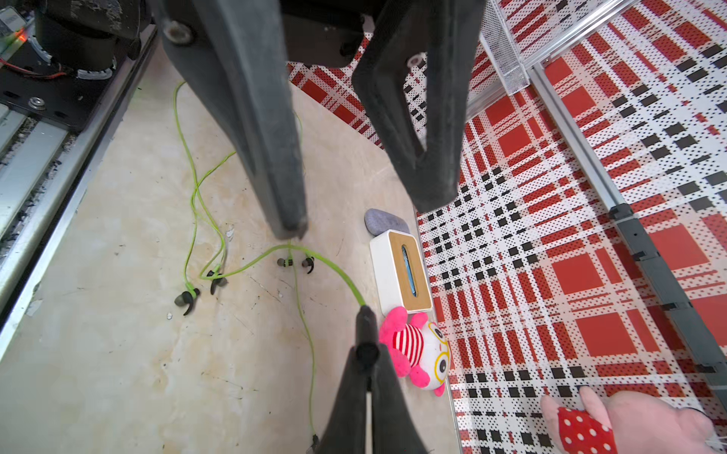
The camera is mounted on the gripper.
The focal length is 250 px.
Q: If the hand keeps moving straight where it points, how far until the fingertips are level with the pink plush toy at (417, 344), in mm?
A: About 285 mm.
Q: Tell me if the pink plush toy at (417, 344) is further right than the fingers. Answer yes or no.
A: Yes.
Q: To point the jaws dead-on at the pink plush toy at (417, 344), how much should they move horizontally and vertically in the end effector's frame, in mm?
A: 98 mm to the right, 332 mm down.
